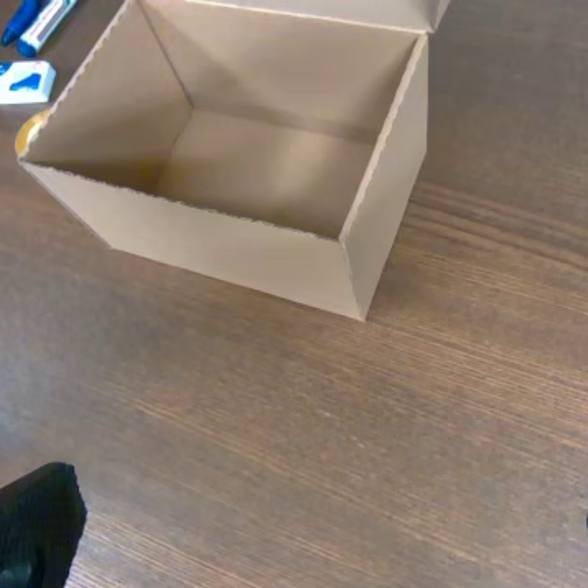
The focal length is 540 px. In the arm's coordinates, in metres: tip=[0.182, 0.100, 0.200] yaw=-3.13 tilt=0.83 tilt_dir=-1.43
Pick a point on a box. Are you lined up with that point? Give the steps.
Box: pixel (228, 147)
Going straight down, the gripper lands at: (393, 508)
Offset right in the image ≈ -0.117 m
Offset up in the image ≈ 0.251 m
Image right, in the arm's axes = (cos(yaw), sin(yaw)) = (cos(-3.13), sin(-3.13)) = (-1.000, -0.012)
Image up, in the arm's axes = (-sin(yaw), cos(yaw)) = (0.012, -1.000)
Move = offset right · image right + offset up · image up = -0.117 · (-1.000, -0.012) + 0.251 · (0.012, -1.000) = (0.120, -0.250) m
New position = tip + move = (0.182, 0.100) + (0.120, -0.250) = (0.302, -0.150) m
Length of the move = √(0.120² + (-0.250)²) = 0.277 m
Lined up (within 0.02 m)? 0.277 ≥ 0.02, so no
